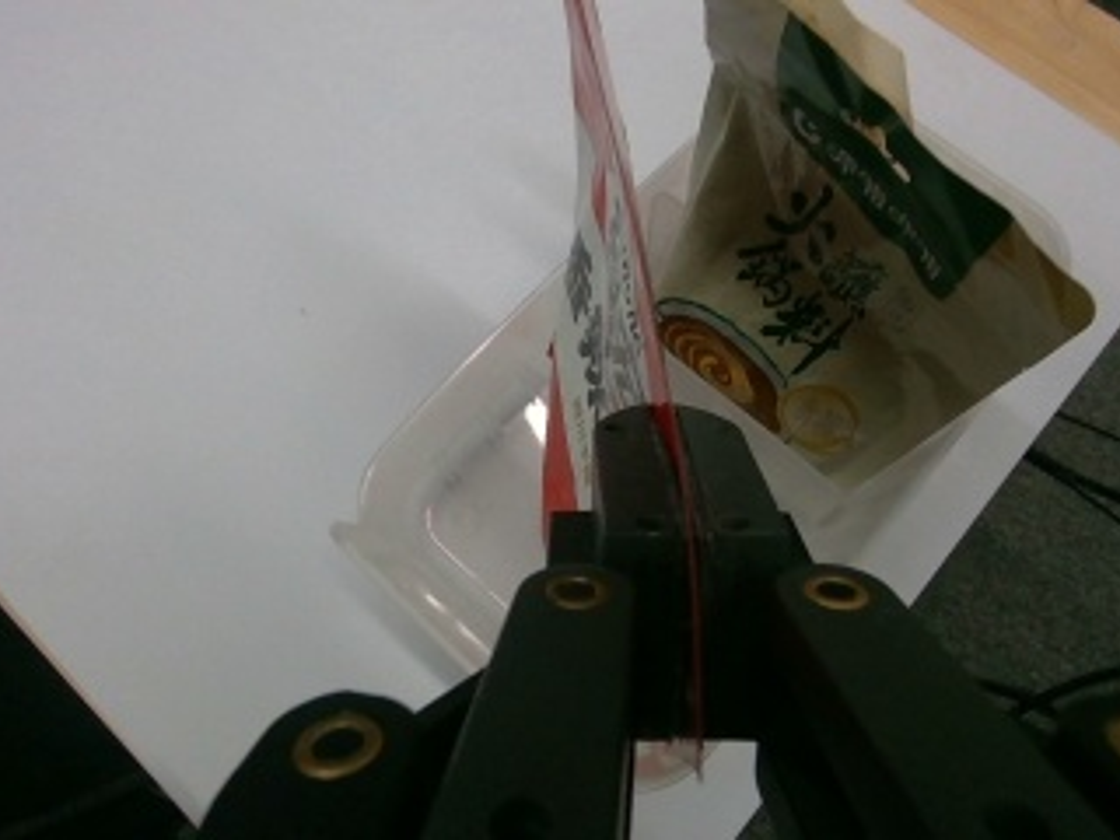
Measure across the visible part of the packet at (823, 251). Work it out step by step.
Physical size ≈ 12.5 cm
Edge pixels: (707, 104), (954, 418)
Apparent size = √((954 − 707)² + (418 − 104)²) = 400 px
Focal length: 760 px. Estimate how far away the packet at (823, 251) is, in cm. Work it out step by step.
Distance = focal length × physical size / apparent size = 760 × 12.5 / 400 = 23.8 cm
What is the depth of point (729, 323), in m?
0.266
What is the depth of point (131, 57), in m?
0.383
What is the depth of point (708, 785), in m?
0.285
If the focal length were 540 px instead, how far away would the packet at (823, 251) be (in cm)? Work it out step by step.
Distance = focal length × physical size / apparent size = 540 × 12.5 / 400 = 16.9 cm
